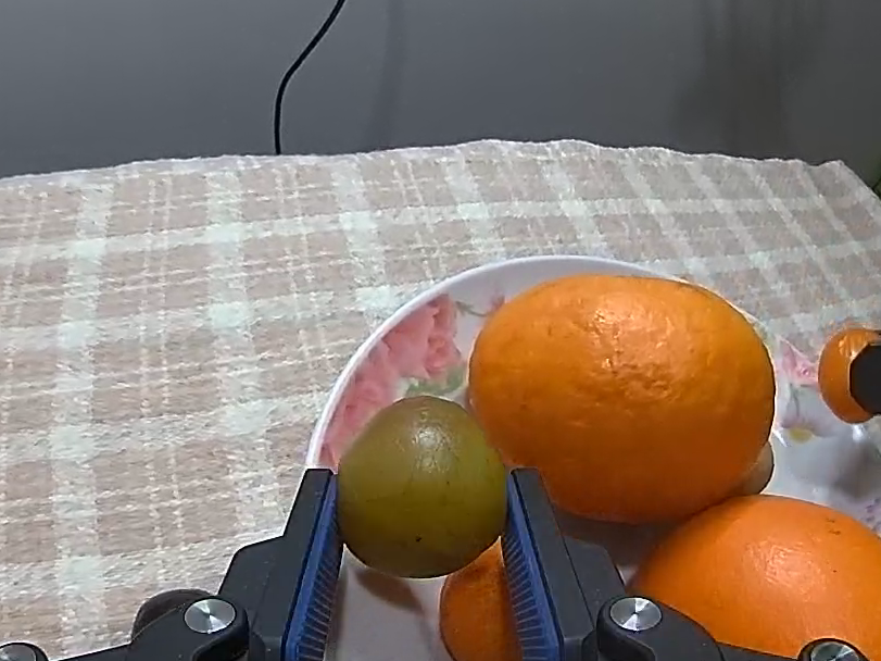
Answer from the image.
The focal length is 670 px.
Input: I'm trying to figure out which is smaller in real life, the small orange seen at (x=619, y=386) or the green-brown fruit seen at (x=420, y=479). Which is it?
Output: green-brown fruit
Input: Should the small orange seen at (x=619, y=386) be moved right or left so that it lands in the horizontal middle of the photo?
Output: left
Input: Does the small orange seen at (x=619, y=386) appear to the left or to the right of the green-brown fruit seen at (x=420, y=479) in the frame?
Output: right
